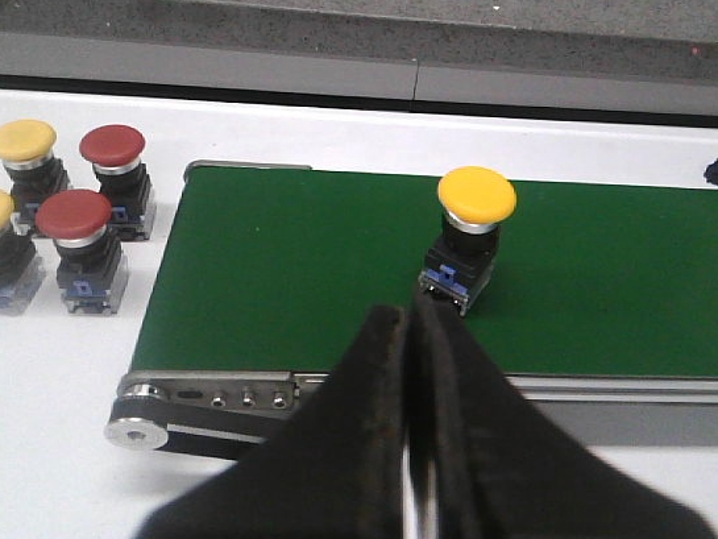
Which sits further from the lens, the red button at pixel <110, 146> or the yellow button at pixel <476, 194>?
red button
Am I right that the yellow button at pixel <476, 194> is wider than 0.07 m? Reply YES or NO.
NO
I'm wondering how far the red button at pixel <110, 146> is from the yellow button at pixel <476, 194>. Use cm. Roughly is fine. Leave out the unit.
24
